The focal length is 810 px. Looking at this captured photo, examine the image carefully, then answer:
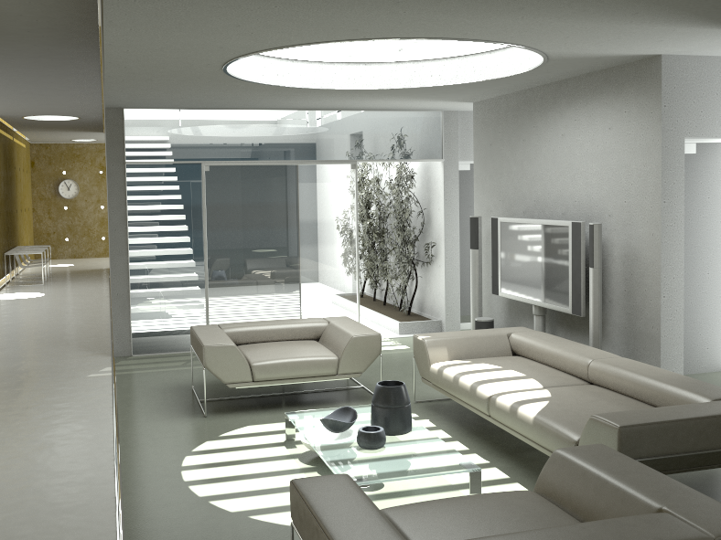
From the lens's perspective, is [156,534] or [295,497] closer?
[295,497]

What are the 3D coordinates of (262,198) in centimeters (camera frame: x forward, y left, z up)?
(909, 111, 81)

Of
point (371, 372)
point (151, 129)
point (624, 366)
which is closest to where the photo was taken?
point (624, 366)

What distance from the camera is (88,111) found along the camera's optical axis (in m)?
14.4

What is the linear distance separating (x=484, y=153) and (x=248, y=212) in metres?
2.68

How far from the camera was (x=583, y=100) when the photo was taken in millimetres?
6888

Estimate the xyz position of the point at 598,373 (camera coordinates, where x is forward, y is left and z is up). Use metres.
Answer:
(5.47, -1.58, -0.68)

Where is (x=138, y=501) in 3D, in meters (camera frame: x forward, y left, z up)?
(4.66, 1.27, -1.32)

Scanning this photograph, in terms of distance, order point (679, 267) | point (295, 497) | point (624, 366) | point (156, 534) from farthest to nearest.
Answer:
1. point (679, 267)
2. point (624, 366)
3. point (156, 534)
4. point (295, 497)

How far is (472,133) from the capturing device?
388 inches

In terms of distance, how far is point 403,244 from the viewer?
10.7 meters

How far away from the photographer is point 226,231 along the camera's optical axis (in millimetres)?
8999

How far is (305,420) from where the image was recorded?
5.54m

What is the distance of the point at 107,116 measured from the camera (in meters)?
8.54

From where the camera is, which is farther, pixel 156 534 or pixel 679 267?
pixel 679 267

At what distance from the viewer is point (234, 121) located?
29.4 feet

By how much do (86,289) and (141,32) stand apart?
37.6 feet

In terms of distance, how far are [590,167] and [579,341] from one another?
1.51 meters

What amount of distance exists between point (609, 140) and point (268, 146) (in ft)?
13.0

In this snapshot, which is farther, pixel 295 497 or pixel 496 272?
pixel 496 272

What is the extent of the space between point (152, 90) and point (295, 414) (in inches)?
133

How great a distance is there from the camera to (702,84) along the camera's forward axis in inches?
238

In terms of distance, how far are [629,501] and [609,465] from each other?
303 millimetres
